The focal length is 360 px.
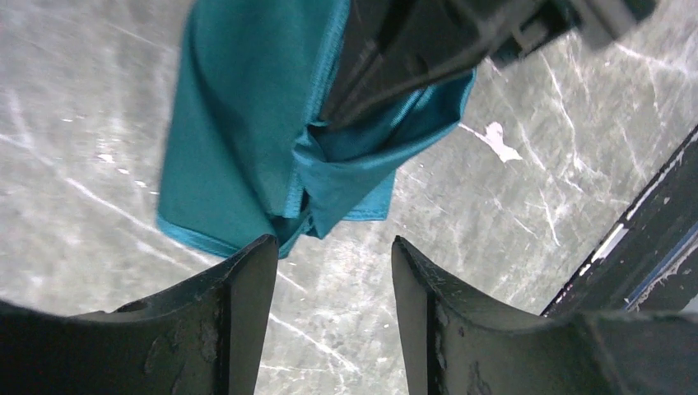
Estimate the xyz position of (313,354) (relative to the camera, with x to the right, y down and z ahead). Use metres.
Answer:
(-0.026, 0.116, 0.265)

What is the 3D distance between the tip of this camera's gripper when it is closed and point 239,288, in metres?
0.058

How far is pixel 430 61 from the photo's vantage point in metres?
0.109

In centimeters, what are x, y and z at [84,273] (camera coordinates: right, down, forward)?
(-15.9, 4.4, 21.1)

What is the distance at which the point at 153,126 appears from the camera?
185mm

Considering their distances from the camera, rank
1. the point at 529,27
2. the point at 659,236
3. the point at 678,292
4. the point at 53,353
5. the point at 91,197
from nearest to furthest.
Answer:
1. the point at 53,353
2. the point at 529,27
3. the point at 91,197
4. the point at 659,236
5. the point at 678,292

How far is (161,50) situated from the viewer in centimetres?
17.2

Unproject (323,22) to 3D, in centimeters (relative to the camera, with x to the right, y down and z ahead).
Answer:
(-1.2, -8.8, 17.5)

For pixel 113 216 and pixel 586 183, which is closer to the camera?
pixel 113 216

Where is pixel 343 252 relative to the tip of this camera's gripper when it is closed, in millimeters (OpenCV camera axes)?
(3, 17, 84)

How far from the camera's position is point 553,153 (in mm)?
228

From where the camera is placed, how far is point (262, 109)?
0.614 ft

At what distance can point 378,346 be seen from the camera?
0.892ft

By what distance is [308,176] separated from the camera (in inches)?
6.91

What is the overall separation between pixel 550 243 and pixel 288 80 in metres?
0.215

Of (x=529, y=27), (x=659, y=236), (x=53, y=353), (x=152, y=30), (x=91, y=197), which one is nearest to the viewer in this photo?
(x=53, y=353)

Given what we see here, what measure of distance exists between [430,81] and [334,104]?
2.23 inches

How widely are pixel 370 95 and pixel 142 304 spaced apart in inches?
4.21

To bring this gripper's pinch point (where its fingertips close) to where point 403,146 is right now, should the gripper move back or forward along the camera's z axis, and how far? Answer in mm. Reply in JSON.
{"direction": "forward", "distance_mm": 31}

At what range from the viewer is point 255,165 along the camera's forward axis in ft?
0.629

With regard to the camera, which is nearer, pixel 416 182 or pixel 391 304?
pixel 416 182

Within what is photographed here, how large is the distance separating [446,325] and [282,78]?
15.1 cm

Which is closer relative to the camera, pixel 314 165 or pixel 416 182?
pixel 314 165

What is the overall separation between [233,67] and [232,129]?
0.031 metres

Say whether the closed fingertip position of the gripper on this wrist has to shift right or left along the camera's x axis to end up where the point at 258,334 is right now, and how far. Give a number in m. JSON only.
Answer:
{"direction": "left", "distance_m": 0.024}

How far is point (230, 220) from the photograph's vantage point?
0.190 metres

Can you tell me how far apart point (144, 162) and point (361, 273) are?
0.148 metres
